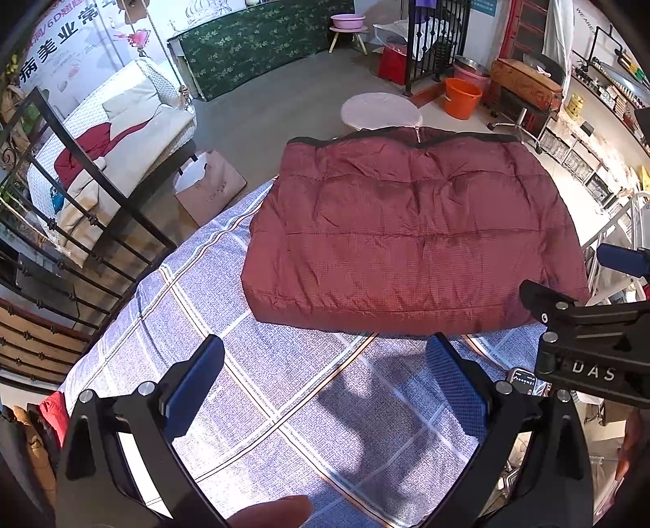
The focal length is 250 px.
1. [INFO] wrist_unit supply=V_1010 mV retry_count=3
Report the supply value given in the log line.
The supply value is V_1010 mV.
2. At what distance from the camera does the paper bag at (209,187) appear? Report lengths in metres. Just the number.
1.017
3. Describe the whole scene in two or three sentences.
A dark red quilted garment lies on a bed or table covered with a blue and white checked cloth, with black gripper jaws in the foreground. Behind it is a cluttered room with a grey floor, a white sofa-like seat with blankets, a paper bag, buckets, stools and shelves.
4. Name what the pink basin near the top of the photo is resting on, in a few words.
A small round stool
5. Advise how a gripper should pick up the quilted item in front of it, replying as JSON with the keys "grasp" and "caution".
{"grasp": "pinch a fold of the fabric near an edge and lift slowly", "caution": "avoid catching the cloth underneath"}
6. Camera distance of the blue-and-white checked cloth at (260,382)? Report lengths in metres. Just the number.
0.318
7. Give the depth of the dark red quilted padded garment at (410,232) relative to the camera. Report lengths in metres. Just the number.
0.266
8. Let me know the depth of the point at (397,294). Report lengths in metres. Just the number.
0.250
